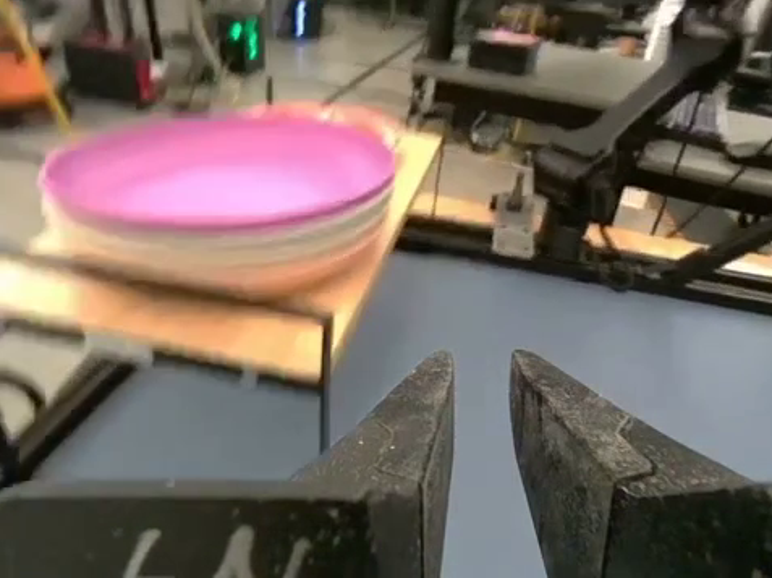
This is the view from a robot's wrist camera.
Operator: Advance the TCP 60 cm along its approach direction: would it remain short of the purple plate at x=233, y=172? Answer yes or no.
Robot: no
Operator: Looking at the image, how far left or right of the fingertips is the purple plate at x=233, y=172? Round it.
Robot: From here, 6 in left.
